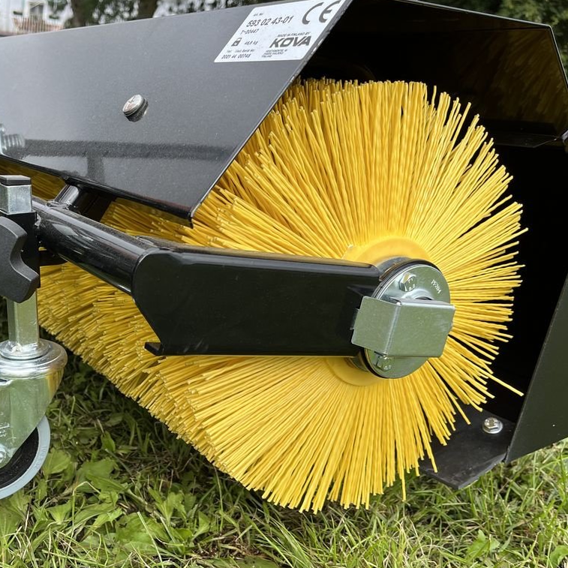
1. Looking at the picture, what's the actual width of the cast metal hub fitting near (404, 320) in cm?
Roughly 10.4 centimetres
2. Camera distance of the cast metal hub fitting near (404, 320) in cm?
Roughly 78.8 centimetres
